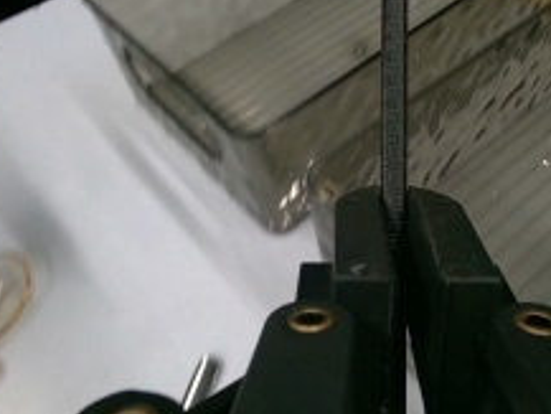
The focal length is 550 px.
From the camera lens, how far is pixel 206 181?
0.314 meters

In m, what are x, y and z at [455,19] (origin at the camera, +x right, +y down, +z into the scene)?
(0.087, -0.091, 0.257)

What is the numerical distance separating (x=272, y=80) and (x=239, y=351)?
0.175m

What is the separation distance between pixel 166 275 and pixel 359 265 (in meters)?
0.220

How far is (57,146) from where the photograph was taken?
349 mm

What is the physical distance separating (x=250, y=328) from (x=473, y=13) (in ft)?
0.617

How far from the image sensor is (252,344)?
25.4cm

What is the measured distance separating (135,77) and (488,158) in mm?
200

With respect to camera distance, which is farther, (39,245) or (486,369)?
(39,245)

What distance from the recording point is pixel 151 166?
32.8 centimetres

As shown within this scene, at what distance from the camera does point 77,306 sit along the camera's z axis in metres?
0.283

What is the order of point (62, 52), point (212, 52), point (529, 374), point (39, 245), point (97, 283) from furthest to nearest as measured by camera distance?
point (62, 52) > point (212, 52) > point (39, 245) > point (97, 283) > point (529, 374)

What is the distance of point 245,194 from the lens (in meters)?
0.277

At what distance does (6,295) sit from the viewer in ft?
0.959

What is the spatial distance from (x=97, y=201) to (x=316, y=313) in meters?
0.271

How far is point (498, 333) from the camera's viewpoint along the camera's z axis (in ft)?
0.209

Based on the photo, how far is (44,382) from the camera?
0.263 metres

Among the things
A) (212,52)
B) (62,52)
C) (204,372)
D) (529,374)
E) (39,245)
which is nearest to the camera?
(529,374)

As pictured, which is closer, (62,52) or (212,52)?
(212,52)

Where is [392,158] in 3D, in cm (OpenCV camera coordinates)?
(2.0, -0.8, 9.5)

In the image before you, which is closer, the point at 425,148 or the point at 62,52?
the point at 425,148

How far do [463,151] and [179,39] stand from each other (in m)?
0.192

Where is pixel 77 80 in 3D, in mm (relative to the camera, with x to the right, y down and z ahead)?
(-131, -85, 382)
